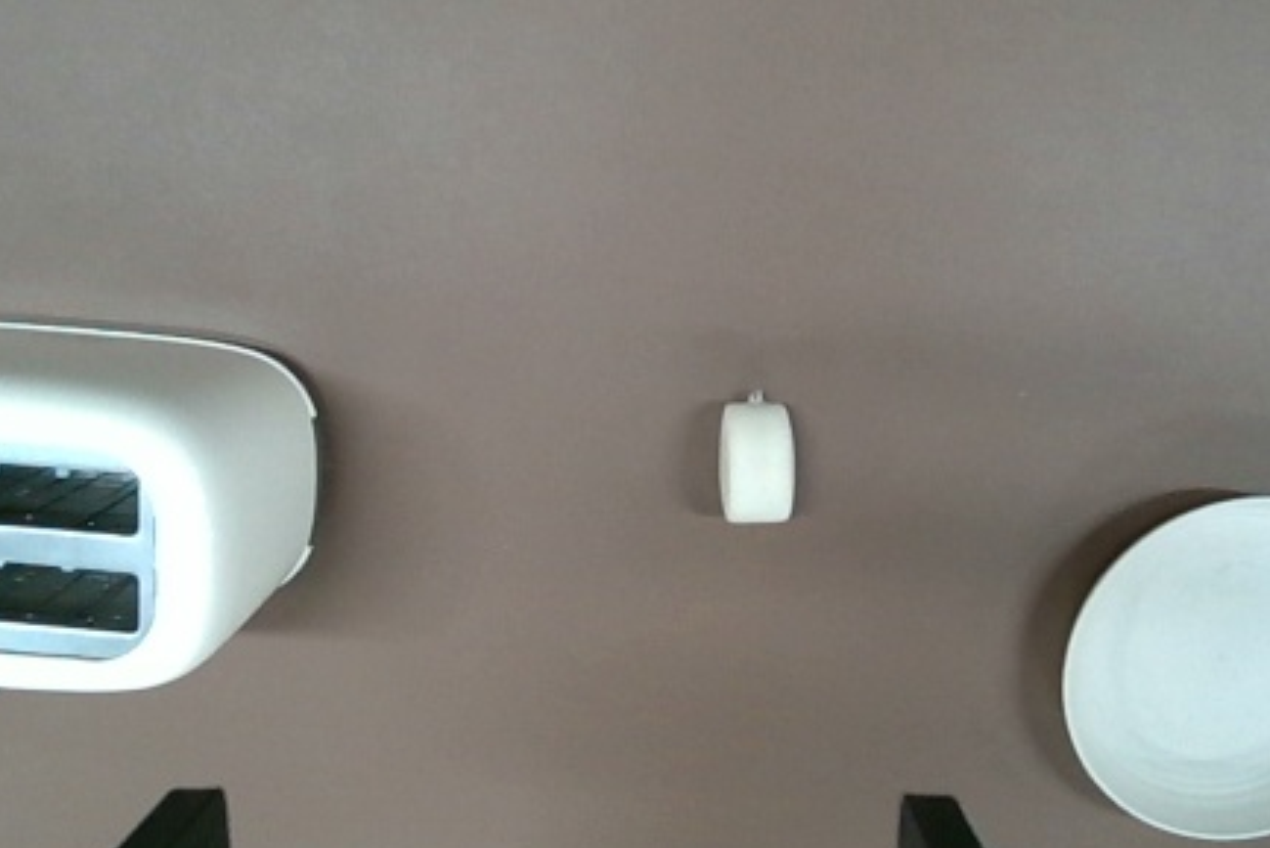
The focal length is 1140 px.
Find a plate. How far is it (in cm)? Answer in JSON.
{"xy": [1248, 652], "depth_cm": 63.3}
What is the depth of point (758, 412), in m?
0.59
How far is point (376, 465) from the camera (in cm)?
61.1
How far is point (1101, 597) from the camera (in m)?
0.61
